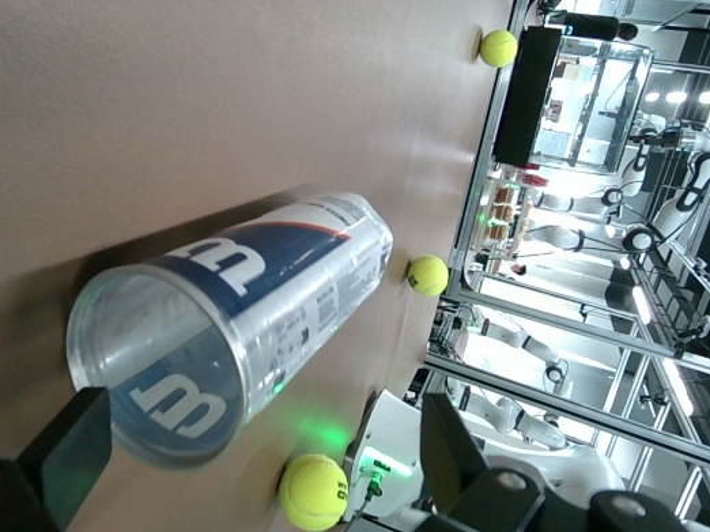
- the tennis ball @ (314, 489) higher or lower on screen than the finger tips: lower
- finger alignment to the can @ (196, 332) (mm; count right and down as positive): (-29, -17)
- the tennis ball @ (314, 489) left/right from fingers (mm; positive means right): +24
